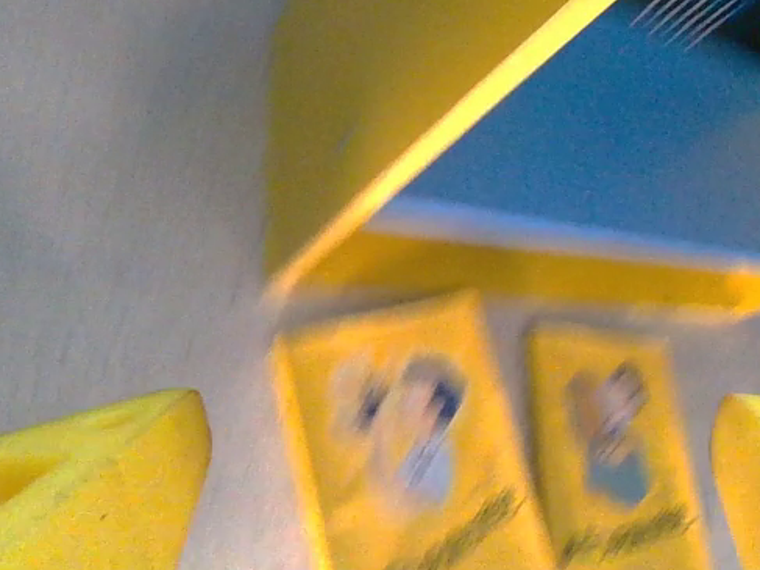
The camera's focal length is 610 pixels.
Measured from the fingertips in the gripper frame, the yellow cartoon cover at (403, 441) lies 3.4 cm left, 23.1 cm down and 20.0 cm forward.
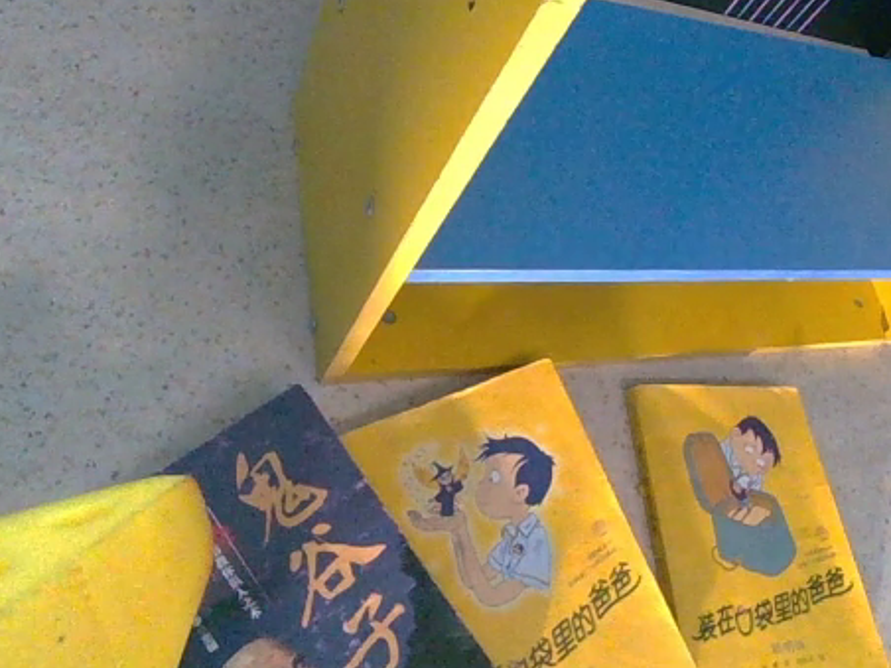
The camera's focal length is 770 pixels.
Measured from the fingertips in the gripper frame, the dark book at (322, 617) lies 11.4 cm left, 25.2 cm down and 17.2 cm forward.
